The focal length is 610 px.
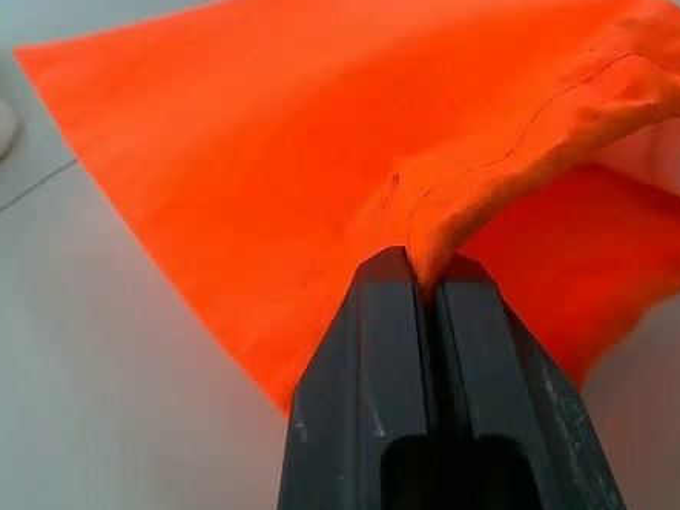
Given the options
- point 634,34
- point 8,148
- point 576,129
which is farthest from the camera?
point 8,148

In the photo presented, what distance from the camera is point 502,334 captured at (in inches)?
2.72

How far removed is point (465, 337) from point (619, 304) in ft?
0.204

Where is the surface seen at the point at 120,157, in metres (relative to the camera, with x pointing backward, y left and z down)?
(-0.177, 0.064, -0.029)

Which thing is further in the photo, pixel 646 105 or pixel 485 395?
pixel 646 105

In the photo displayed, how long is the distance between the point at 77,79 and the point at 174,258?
0.096 meters

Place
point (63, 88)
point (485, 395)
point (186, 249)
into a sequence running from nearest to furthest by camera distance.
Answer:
point (485, 395), point (186, 249), point (63, 88)

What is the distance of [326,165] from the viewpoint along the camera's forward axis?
147mm

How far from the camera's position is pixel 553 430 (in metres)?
0.061

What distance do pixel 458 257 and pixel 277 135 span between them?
84 millimetres

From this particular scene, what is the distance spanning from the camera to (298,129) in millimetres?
155

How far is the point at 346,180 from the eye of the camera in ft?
0.466

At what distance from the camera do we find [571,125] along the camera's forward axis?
9.3cm

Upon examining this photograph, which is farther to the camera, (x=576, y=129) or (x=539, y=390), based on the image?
(x=576, y=129)

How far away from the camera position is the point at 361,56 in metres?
0.162

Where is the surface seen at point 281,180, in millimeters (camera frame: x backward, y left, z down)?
(-149, 14, -18)

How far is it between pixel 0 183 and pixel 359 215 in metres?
0.213

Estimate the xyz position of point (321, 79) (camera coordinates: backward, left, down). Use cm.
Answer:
(-16.2, 0.5, -4.8)

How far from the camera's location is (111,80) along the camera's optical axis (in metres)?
0.200

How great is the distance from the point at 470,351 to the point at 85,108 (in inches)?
6.80

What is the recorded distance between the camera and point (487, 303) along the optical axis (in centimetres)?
7.3

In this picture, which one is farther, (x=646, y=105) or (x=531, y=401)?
(x=646, y=105)

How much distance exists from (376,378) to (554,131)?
2.05 inches
